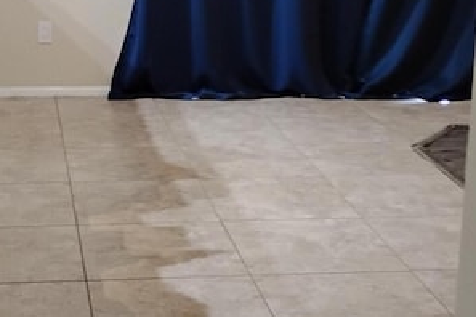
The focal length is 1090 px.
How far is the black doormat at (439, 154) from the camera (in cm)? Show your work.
Edges: (461, 123), (461, 187)
Real size ≈ 26.8 cm
Size in pixels = 187 - 123 = 64 px
Distance from the camera = focal length * real size / size in pixels = 1090 * 26.8 / 64 = 456.4 cm
